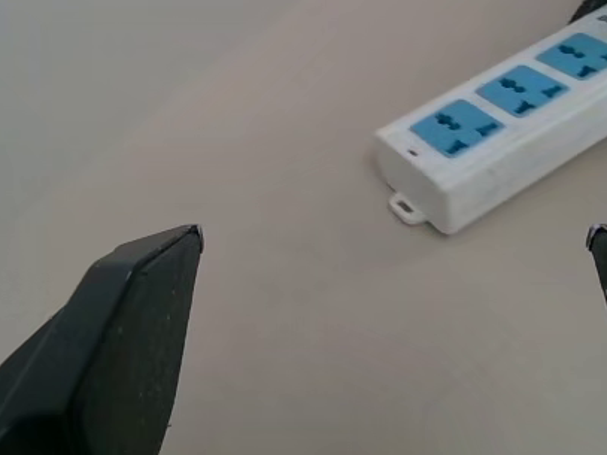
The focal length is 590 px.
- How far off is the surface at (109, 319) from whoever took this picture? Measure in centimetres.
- ~6.8 centimetres.
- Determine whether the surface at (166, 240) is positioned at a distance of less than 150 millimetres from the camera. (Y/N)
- Y.
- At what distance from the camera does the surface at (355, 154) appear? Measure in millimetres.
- ~320 millimetres.
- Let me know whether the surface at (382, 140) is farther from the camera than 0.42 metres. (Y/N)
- N.
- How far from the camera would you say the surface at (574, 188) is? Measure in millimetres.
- ~275 millimetres.
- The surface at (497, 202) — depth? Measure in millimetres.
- ~270 millimetres.
